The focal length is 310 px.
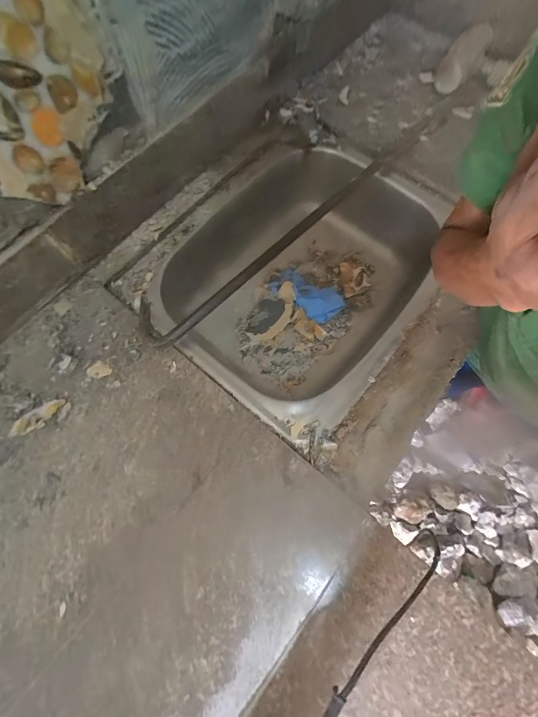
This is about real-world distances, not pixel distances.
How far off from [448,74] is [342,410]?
759mm

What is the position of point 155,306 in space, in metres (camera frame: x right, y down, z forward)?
(-0.196, -0.089, 0.533)

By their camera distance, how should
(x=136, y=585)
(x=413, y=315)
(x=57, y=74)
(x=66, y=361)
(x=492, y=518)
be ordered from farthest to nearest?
(x=492, y=518) → (x=413, y=315) → (x=66, y=361) → (x=136, y=585) → (x=57, y=74)

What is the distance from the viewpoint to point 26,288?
464mm

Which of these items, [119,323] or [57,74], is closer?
[57,74]

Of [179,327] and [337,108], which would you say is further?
[337,108]

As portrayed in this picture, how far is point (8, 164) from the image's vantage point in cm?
35.2

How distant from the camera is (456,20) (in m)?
0.677

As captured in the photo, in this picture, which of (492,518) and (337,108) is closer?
(337,108)

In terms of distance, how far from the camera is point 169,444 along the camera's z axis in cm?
44.7

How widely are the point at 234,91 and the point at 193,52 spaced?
113mm

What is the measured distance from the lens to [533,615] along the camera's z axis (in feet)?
3.309

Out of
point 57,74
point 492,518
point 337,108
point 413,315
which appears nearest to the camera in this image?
point 57,74

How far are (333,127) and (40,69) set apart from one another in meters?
0.532

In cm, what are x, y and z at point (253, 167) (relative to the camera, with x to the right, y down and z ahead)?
(-3.1, -38.9, 63.0)

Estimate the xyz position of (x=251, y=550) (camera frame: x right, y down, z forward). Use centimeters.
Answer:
(-2.3, 25.1, 40.5)

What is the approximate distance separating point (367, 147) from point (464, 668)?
854mm

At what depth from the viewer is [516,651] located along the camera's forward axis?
382mm

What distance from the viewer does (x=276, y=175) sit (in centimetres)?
65.4

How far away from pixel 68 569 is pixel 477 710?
518mm

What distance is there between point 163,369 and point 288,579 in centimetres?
33.8

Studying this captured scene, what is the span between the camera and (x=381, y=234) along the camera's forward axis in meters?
0.761

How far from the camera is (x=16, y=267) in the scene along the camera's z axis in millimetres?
426
